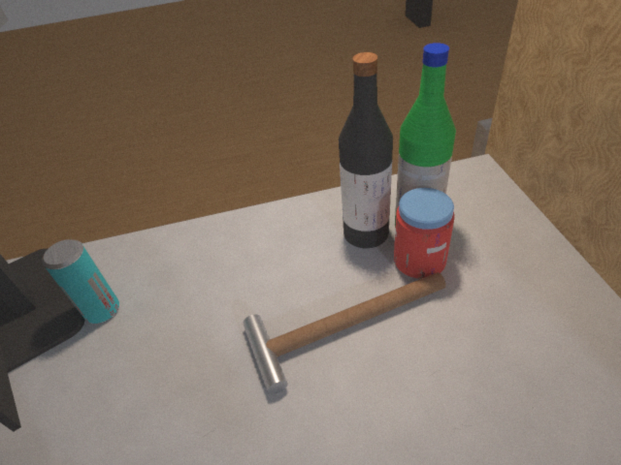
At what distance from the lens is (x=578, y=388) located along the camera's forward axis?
0.544m

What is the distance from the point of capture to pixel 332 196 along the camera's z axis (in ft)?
2.740

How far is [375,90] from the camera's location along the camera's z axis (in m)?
0.570

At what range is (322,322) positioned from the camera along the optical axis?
0.613m

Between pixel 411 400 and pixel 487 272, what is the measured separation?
239 mm

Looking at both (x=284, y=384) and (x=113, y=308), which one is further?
(x=113, y=308)

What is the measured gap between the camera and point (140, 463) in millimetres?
528

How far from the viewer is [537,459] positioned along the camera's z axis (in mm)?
493

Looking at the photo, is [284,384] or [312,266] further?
[312,266]

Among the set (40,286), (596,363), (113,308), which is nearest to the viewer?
(596,363)

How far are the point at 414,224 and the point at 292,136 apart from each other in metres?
2.014

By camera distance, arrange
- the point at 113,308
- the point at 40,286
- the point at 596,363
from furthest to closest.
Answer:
the point at 40,286 > the point at 113,308 > the point at 596,363

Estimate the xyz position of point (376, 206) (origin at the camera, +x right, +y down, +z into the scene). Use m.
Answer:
(0.099, -0.038, 0.674)

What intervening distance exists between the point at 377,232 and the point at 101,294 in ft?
1.379

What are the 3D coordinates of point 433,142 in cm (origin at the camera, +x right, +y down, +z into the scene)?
(16.4, -12.0, 60.4)

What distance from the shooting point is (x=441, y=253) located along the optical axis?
644 mm

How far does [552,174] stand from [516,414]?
37.8 cm

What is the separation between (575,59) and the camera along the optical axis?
1.995ft

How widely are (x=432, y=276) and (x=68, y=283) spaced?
19.73 inches

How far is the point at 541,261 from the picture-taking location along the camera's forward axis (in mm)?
685

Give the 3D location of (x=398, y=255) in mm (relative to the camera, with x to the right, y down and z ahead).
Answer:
(131, 34, 673)

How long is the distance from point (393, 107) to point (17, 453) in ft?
8.145
